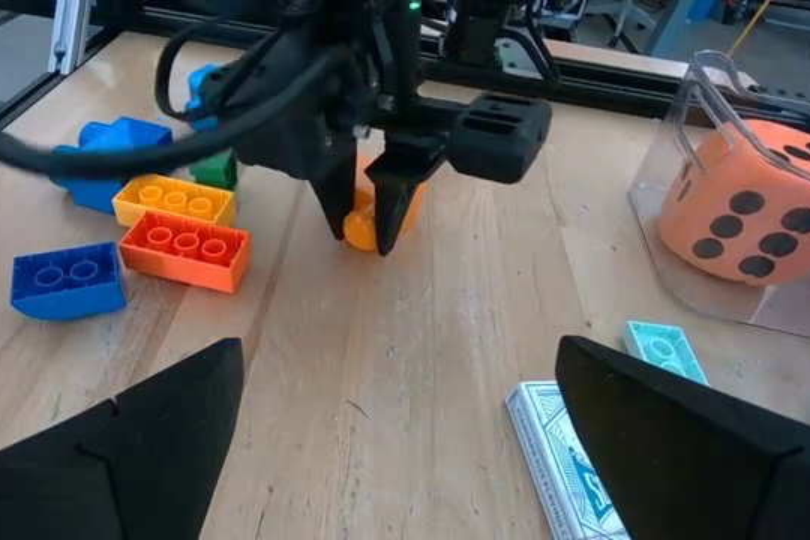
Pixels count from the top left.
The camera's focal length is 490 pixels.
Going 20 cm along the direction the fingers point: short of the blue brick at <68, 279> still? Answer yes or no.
No.
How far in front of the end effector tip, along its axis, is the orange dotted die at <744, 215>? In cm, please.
~19.0 cm.
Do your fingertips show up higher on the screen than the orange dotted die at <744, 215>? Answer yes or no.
No.
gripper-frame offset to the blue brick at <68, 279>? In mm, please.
Left 152 mm; down 32 mm; forward 126 mm.
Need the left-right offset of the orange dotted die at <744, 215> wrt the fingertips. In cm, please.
Right 22.9 cm.
